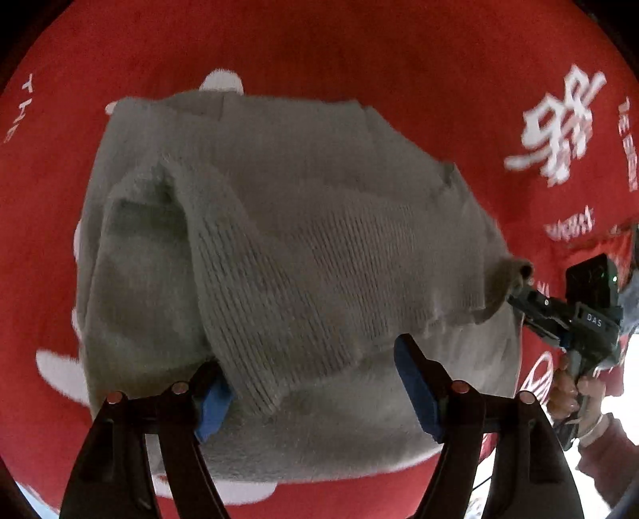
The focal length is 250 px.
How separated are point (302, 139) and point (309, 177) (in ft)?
0.099

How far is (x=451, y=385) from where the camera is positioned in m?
0.071

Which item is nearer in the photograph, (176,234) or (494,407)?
(494,407)

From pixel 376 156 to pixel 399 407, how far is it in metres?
0.186

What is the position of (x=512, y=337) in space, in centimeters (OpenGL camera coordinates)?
(23.1, -8.0, -22.6)

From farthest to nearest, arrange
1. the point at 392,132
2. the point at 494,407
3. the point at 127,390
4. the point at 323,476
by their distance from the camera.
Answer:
the point at 392,132 → the point at 323,476 → the point at 127,390 → the point at 494,407

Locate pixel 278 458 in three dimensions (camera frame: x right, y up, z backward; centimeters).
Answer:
(-2.5, -10.9, -11.2)

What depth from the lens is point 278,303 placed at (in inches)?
3.73

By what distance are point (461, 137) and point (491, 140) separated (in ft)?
0.113

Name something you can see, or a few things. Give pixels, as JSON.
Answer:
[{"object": "red cloth", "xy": [360, 48]}, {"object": "grey knit sweater", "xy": [280, 248]}]

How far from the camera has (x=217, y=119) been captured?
4.76 inches

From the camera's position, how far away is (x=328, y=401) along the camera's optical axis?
0.435 ft

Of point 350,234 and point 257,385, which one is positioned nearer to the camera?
point 257,385

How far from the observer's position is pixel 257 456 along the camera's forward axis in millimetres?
108

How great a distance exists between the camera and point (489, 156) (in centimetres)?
19.5

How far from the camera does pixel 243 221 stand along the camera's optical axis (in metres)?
0.093

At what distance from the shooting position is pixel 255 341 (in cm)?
9.0

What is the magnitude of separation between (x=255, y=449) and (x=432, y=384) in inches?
4.05
